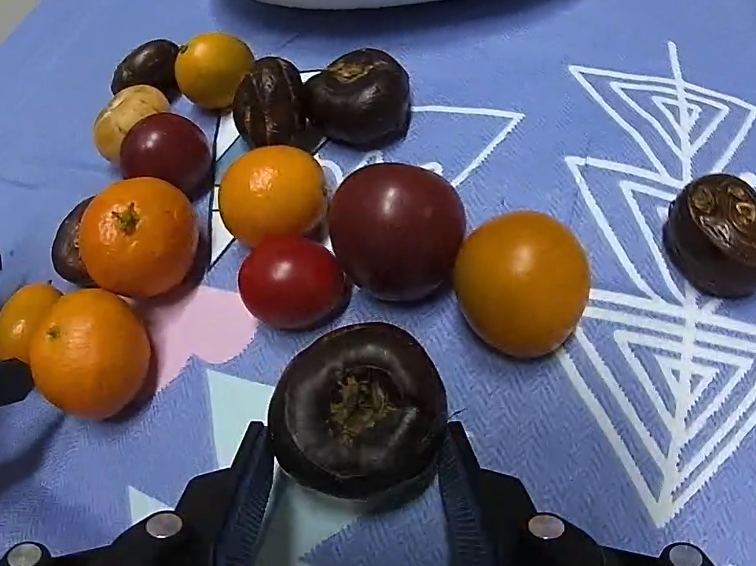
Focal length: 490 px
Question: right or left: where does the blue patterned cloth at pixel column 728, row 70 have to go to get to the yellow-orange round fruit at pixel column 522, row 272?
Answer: Left.

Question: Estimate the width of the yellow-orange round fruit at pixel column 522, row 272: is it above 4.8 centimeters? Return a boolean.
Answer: False

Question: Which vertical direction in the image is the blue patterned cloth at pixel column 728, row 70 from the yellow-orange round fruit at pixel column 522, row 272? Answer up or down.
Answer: Up.

